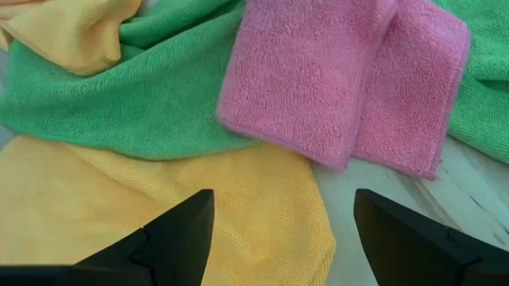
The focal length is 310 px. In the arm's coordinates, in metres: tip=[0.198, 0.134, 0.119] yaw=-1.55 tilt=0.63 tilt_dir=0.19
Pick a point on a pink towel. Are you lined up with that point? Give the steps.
Pink towel: at (338, 71)
Spot straight below the gripper: (294, 216)
Error right in the picture: about 0.038 m
Error up in the picture: about 0.113 m
Picture right, in the arm's axes = (cos(yaw), sin(yaw)) = (cos(-1.55), sin(-1.55)) = (0.021, -1.000)
Picture up, in the arm's axes = (-sin(yaw), cos(yaw)) = (1.000, 0.021)
Move = error right * picture right + error up * picture up = 0.038 * (0.021, -1.000) + 0.113 * (1.000, 0.021) = (0.114, -0.036) m
Target = tip + move = (0.198, 0.134) + (0.114, -0.036) = (0.312, 0.098) m
Length of the move = sqrt(0.114^2 + (-0.036)^2) = 0.120 m
Lined up (within 0.02 m)? 0.120 >= 0.02, so no
